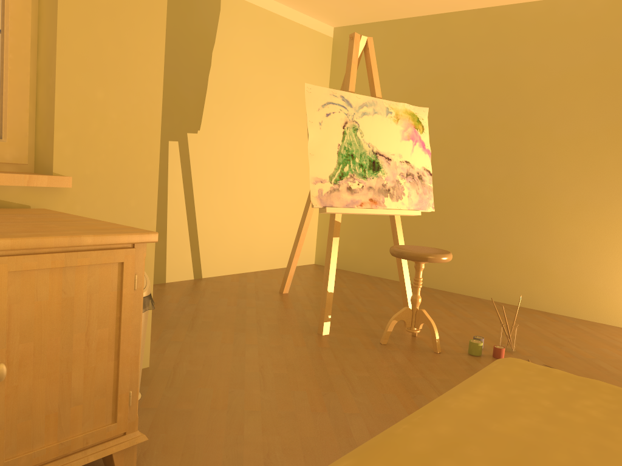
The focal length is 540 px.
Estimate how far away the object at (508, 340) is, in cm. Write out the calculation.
Edges: (516, 325), (513, 352)
Real span ≈ 15.7 cm
Span in pixels = sqrt((516 - 513)^2 + (352 - 325)^2) = 27 px
Depth = focal length * real span / span in pixels = 540 * 15.7 / 27 = 314.0 cm
